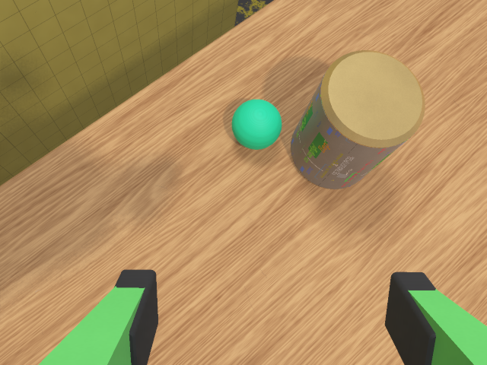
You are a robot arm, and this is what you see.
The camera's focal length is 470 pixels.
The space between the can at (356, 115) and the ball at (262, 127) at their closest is 12 mm.
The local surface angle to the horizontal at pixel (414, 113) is 0 deg.
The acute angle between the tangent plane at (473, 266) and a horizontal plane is 0 deg.
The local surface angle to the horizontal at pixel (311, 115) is 90 deg.
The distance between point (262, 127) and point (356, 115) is 89 mm.
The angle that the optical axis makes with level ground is 72 deg.
